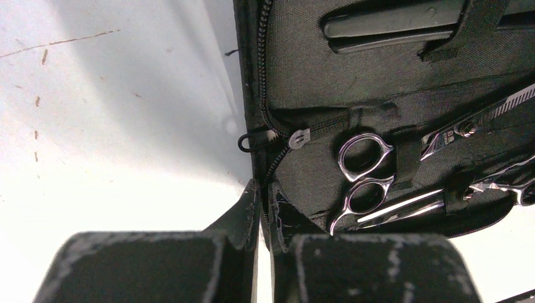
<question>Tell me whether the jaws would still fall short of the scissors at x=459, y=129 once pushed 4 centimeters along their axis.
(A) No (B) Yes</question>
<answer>A</answer>
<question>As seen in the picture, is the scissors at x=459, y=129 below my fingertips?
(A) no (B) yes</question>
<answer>A</answer>
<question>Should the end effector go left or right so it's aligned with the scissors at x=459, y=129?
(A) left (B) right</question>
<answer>B</answer>
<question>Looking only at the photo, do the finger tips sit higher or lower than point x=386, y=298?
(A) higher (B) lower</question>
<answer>A</answer>
